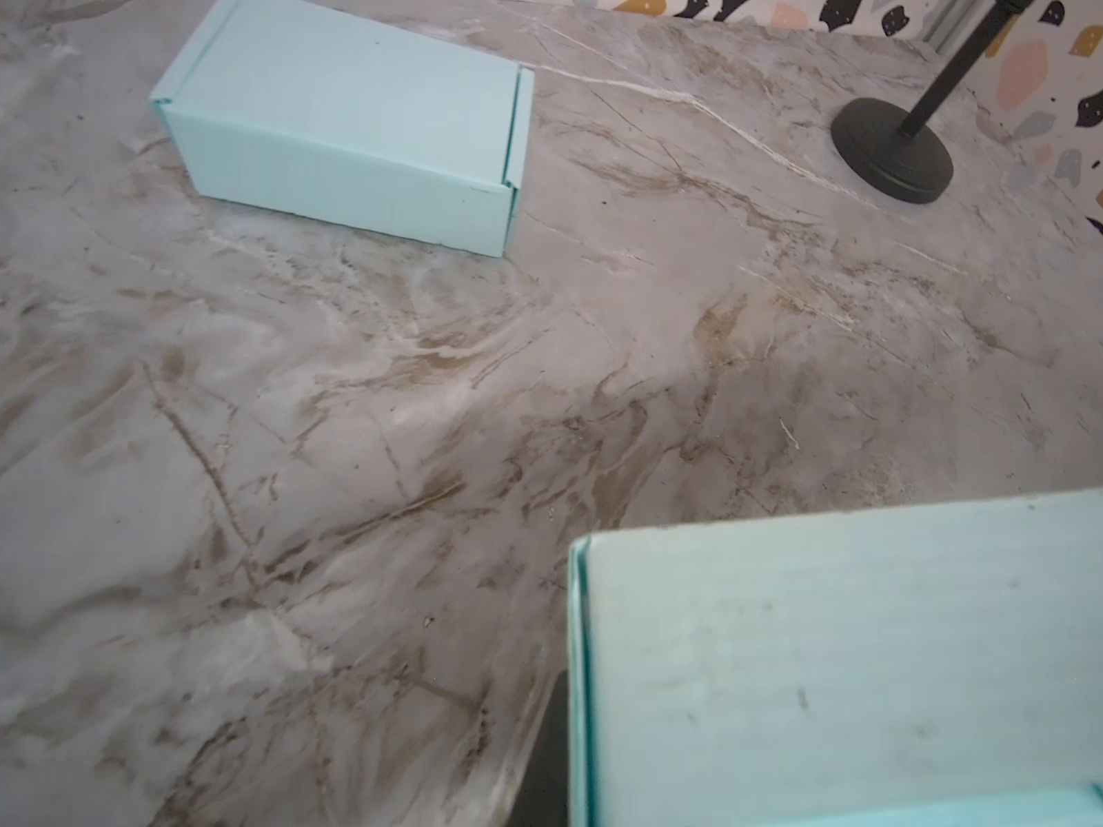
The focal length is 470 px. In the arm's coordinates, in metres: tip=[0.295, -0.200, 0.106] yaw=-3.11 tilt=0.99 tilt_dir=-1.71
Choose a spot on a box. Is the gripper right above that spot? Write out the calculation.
Box: pixel (328, 116)
Spot straight below the gripper: (588, 704)
Gap right in the image ~ -0.113 m
Gap up in the image ~ 0.227 m
Image right, in the arm's axes = (cos(yaw), sin(yaw)) = (cos(-3.11), sin(-3.11)) = (-1.000, -0.032)
Image up, in the arm's axes = (-sin(yaw), cos(yaw)) = (0.032, -1.000)
Move = gap right * image right + gap up * image up = -0.113 * (-1.000, -0.032) + 0.227 * (0.032, -1.000) = (0.120, -0.223) m
Target = tip + move = (0.295, -0.200) + (0.120, -0.223) = (0.415, -0.423) m
Distance to move = sqrt(0.120**2 + (-0.223)**2) = 0.253 m
Lined up (within 0.02 m)? 0.253 >= 0.02, so no
